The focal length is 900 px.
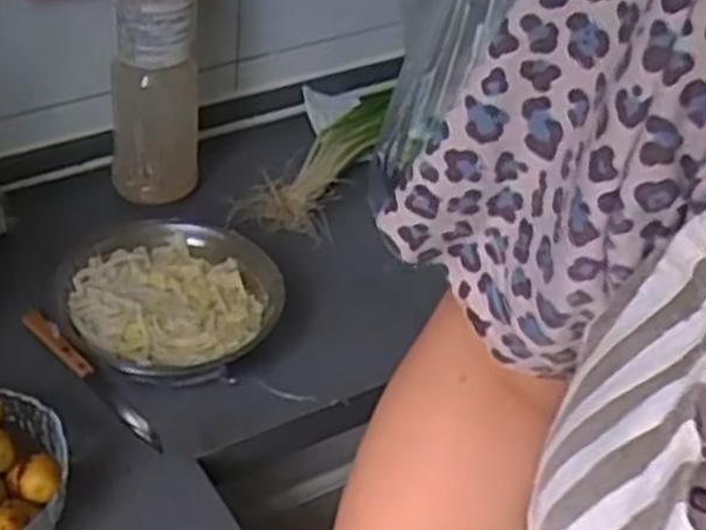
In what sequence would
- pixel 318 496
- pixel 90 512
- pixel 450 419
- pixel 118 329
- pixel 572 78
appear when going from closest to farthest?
pixel 572 78 → pixel 450 419 → pixel 90 512 → pixel 118 329 → pixel 318 496

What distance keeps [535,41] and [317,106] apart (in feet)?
2.985

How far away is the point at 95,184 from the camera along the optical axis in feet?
3.316

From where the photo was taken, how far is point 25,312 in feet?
2.628

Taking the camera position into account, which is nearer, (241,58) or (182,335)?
(182,335)

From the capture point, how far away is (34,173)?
0.973m

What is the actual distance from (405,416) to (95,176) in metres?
0.727

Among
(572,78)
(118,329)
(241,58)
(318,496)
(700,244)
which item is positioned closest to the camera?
(700,244)

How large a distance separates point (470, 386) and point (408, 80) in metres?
0.549

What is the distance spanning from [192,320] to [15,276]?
0.215 m

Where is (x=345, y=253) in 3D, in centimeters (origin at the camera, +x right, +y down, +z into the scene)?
(-1.0, -1.1, 93.1)

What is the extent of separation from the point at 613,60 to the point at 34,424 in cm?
52.4

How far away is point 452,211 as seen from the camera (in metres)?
0.310

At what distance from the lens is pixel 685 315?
23.4cm

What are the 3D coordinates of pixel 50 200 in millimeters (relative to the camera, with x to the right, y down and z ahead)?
(-339, -73, 971)

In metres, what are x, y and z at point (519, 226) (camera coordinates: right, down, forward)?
(0.053, -0.012, 0.311)

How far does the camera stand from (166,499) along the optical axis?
669mm

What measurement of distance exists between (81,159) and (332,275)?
1.090ft

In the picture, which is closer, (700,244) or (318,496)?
(700,244)

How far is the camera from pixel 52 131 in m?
0.971

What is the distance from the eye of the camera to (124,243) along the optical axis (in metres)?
0.833

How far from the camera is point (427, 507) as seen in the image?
1.213ft

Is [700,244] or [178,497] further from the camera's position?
[178,497]
